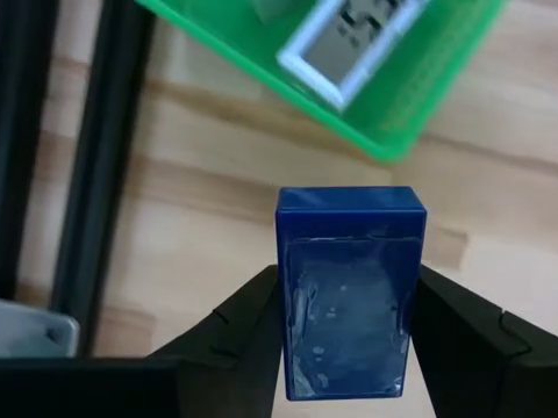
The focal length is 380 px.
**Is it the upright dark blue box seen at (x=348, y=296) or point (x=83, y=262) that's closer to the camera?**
upright dark blue box seen at (x=348, y=296)

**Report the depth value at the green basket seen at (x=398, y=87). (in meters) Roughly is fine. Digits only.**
0.20

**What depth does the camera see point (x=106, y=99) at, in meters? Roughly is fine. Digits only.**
0.21

